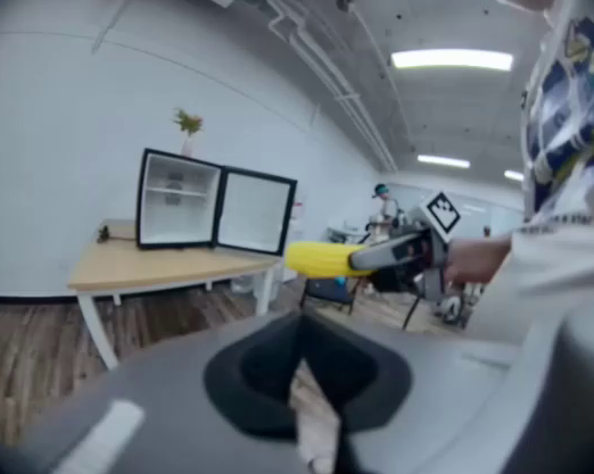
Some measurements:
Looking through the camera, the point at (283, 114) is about 182.6 cm away.
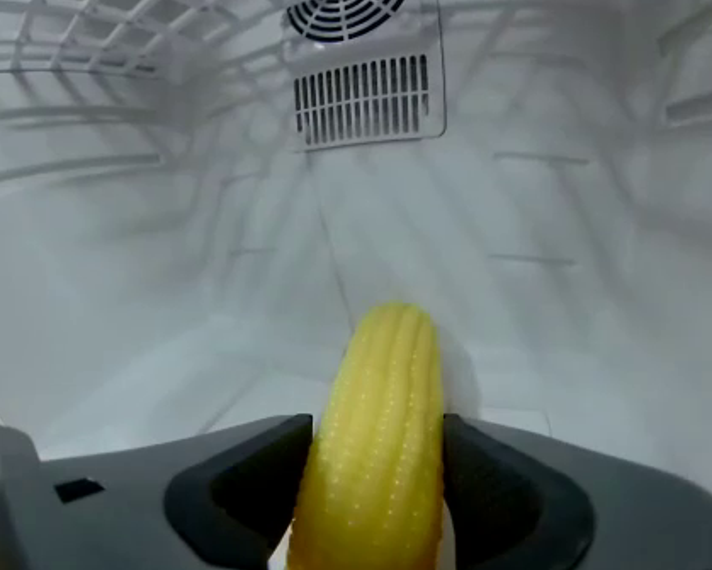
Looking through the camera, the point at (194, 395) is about 15.0 cm away.
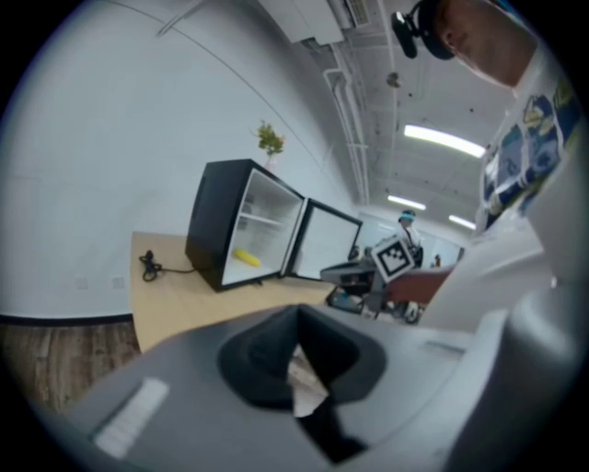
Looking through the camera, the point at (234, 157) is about 99.9 cm away.
